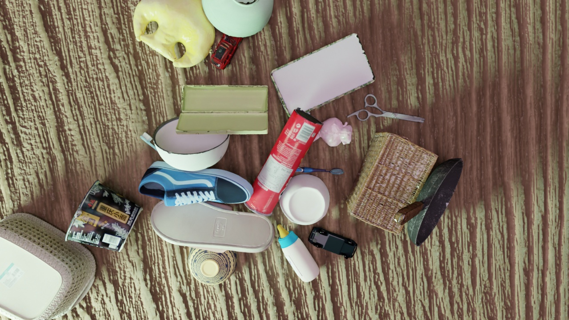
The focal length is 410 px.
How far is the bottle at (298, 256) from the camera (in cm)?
92.7
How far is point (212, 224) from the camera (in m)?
0.86
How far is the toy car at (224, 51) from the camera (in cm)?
86.8
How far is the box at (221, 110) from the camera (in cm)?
85.7
